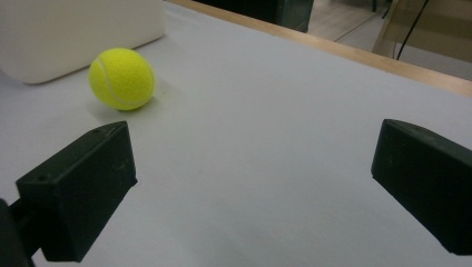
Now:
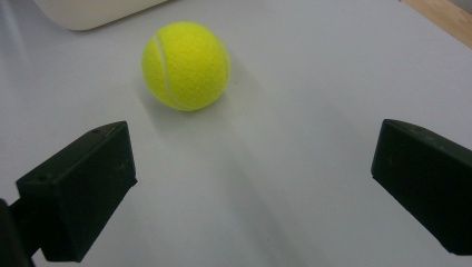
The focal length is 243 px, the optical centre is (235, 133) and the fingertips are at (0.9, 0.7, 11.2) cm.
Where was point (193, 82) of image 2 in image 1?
[126, 78]
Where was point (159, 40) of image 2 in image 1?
[99, 58]
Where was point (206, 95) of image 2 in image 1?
[138, 88]
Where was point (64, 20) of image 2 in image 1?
[24, 74]
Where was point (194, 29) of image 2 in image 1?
[123, 49]
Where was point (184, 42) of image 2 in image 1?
[117, 55]
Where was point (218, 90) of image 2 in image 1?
[148, 87]
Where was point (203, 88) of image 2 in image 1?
[134, 83]
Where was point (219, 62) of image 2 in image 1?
[144, 66]
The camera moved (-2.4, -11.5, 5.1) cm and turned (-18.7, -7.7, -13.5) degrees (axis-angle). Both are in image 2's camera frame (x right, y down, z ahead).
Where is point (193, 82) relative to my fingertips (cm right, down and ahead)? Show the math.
Same point in image 1: (126, 78)
Lens distortion: small
Without the rotation = (126, 78) rotated by (18.7, 7.7, 13.5) degrees = (177, -34)
Shift in y = -34 - 82 = -116 px
Pixels from centre = -34 - 133 = -167 px
Depth = (focal length * move down - pixels from centre * move ahead) / shift = (243 * (-11.5) - (-167) * 5.1) / (-116) = (-2794.5 - (-851.7)) / (-116) = -1942.8 / (-116) = 16.7 cm
Right of the camera = (x - centre x) * depth / focal length = (193 - 235) * 16.7 / 243 = -2.9 cm
Down from the camera = (y - centre y) * depth / focal length = (82 - 133) * 16.7 / 243 = -3.5 cm
From the fingertips = (right, down, depth) - fingertips = (-2.9, -3.5, 16.7) - (0.9, 0.7, 11.2) = (-3.8, -4.2, 5.5) cm
Is that point where the fingertips would close? no
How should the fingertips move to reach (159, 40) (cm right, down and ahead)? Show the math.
Same point in image 1: (99, 58)
Lens distortion: small
Without the rotation = (99, 58) rotated by (18.7, 7.7, 13.5) degrees = (151, -65)
Shift in y = -65 - 40 = -105 px
Pixels from centre = -65 - 133 = -198 px
Depth = (focal length * move down - pixels from centre * move ahead) / shift = (243 * (-11.5) - (-198) * 5.1) / (-105) = (-2794.5 - (-1009.8)) / (-105) = -1784.7 / (-105) = 17.0 cm
Right of the camera = (x - centre x) * depth / focal length = (159 - 235) * 17.0 / 243 = -5.3 cm
Down from the camera = (y - centre y) * depth / focal length = (40 - 133) * 17.0 / 243 = -6.5 cm
From the fingertips = (right, down, depth) - fingertips = (-5.3, -6.5, 17.0) - (0.9, 0.7, 11.2) = (-6.2, -7.2, 5.8) cm
Is that point where the fingertips would close? no
